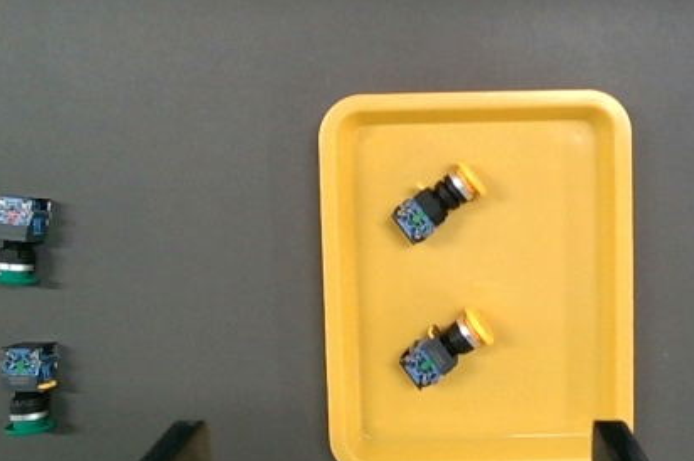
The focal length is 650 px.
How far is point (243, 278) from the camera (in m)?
0.592
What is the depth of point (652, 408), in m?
0.592
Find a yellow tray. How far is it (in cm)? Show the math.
Position in the image: (536, 254)
Endpoints: (325, 286), (631, 281)
Span in pixels = sqrt((631 - 325)^2 + (286 - 281)^2) = 306 px
True span: about 26.5 cm
Distance = focal length * true span / span in pixels = 650 * 26.5 / 306 = 56.3 cm
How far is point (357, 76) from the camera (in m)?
0.582
